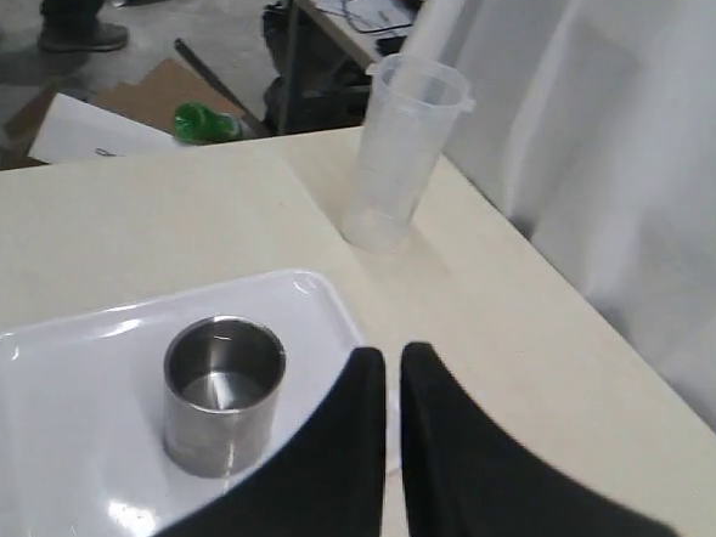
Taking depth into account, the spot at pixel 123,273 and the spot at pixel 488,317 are 0.327 m apart.
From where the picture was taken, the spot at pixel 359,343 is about 0.494 m away.
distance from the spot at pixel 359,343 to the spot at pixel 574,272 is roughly 0.269 m
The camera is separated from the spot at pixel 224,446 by 0.372 m.
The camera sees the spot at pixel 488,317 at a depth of 0.568 m.
